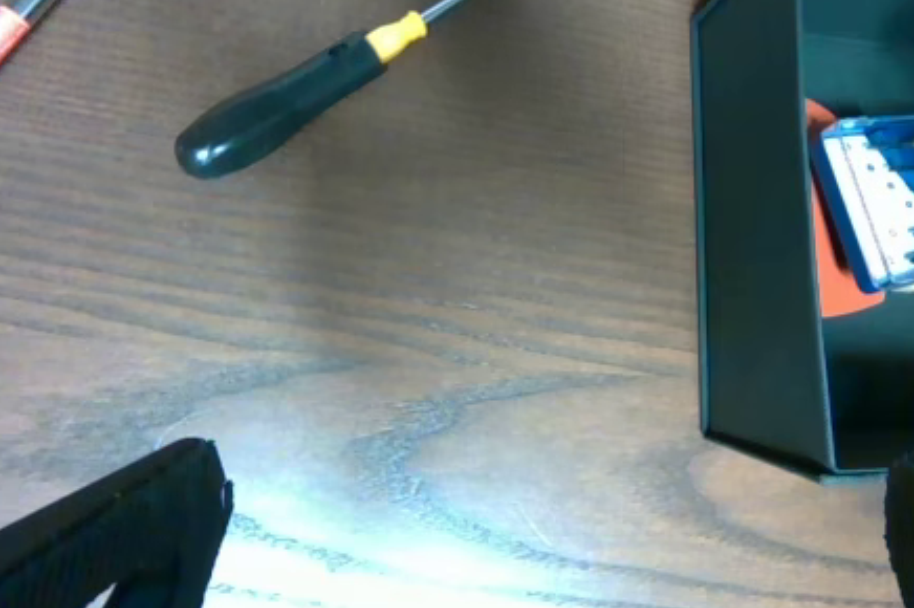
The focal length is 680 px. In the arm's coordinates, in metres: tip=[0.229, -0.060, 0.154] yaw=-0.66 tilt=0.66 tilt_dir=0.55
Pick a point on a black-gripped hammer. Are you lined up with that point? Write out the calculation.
Black-gripped hammer: at (30, 1)
Where the gripper would land if lowered straight down: (437, 397)
Gap right in the picture ~ -0.145 m
Gap up in the picture ~ 0.133 m
Picture right, in the arm's axes = (cos(yaw), sin(yaw)) = (cos(-0.66), sin(-0.66)) = (0.790, -0.613)
Picture up, in the arm's axes = (-sin(yaw), cos(yaw)) = (0.613, 0.790)
Move = gap right * picture right + gap up * picture up = -0.145 * (0.790, -0.613) + 0.133 * (0.613, 0.790) = (-0.033, 0.194) m
Target = tip + move = (0.229, -0.060) + (-0.033, 0.194) = (0.196, 0.134) m
Distance to move = sqrt((-0.033)**2 + 0.194**2) = 0.197 m
Lined up (within 0.02 m)? 0.197 >= 0.02, so no
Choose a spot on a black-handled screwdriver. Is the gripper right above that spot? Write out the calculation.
Black-handled screwdriver: at (338, 57)
Where the gripper would land if lowered straight down: (437, 397)
Gap right in the picture ~ -0.043 m
Gap up in the picture ~ 0.124 m
Picture right, in the arm's axes = (cos(yaw), sin(yaw)) = (cos(-0.66), sin(-0.66)) = (0.790, -0.613)
Picture up, in the arm's axes = (-sin(yaw), cos(yaw)) = (0.613, 0.790)
Move = gap right * picture right + gap up * picture up = -0.043 * (0.790, -0.613) + 0.124 * (0.613, 0.790) = (0.042, 0.124) m
Target = tip + move = (0.229, -0.060) + (0.042, 0.124) = (0.271, 0.064) m
Distance to move = sqrt(0.042**2 + 0.124**2) = 0.131 m
Lined up (within 0.02 m)? 0.131 >= 0.02, so no
